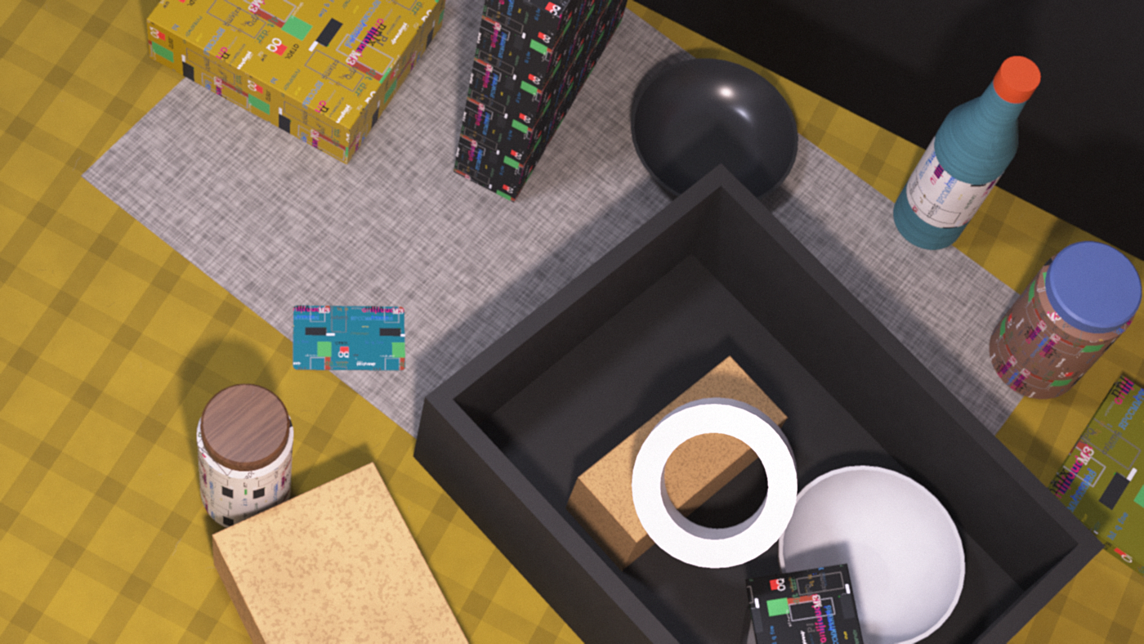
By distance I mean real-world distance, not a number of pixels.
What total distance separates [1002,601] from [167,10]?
0.795 metres

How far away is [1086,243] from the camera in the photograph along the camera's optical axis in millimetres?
1580

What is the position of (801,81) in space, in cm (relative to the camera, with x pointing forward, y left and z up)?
(223.6, -24.5, 25.7)

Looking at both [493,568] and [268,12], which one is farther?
[268,12]

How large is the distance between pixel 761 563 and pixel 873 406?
0.149 m

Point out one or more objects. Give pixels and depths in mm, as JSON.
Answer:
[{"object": "bottle", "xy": [965, 159], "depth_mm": 1595}, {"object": "jar", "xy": [1065, 319], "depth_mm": 1562}]

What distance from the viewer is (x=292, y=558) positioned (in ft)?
4.822

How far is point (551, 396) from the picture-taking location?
1.618 metres

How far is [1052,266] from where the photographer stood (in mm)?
1569

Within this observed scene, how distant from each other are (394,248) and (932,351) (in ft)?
1.444

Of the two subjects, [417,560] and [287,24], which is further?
[287,24]

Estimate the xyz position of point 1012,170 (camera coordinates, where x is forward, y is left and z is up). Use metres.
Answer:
(2.191, -0.461, 0.159)

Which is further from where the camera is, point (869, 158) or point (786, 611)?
point (869, 158)

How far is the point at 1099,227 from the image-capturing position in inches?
86.66

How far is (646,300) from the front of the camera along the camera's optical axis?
166.4 centimetres

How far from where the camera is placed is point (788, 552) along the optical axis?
61.64 inches

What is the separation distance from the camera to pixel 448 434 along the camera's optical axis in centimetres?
148.9

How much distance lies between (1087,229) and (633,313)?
751 millimetres
